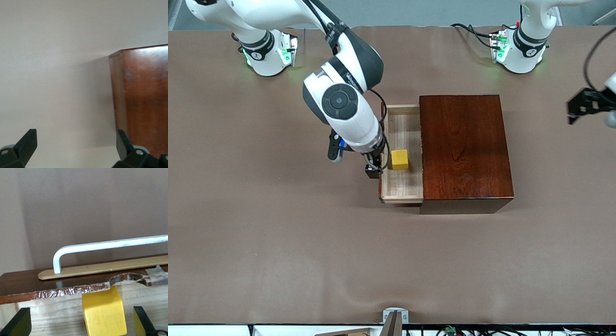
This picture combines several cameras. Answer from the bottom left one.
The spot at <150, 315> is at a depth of 26.1 centimeters.
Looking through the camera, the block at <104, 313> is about 20.0 centimeters away.
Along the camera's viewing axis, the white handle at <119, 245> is 20.5 centimeters out.
